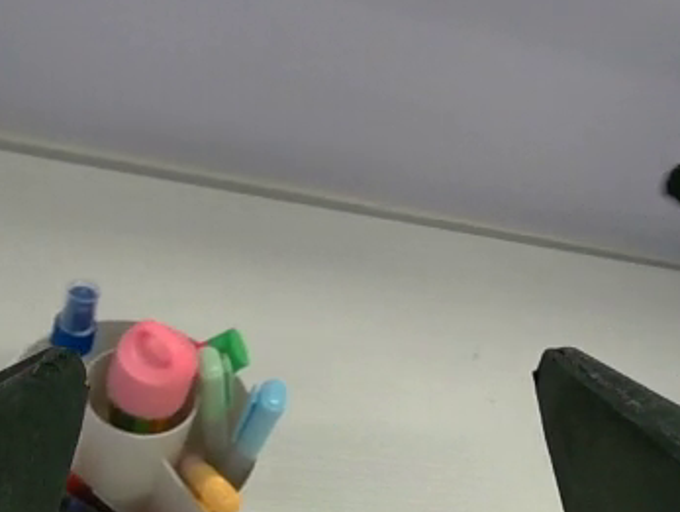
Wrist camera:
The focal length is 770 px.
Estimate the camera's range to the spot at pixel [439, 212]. 92.2 centimetres
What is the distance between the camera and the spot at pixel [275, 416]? 40.1 centimetres
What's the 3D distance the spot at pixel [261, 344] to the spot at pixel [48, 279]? 17.2 centimetres
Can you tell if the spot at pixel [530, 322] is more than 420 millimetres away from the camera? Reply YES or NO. YES
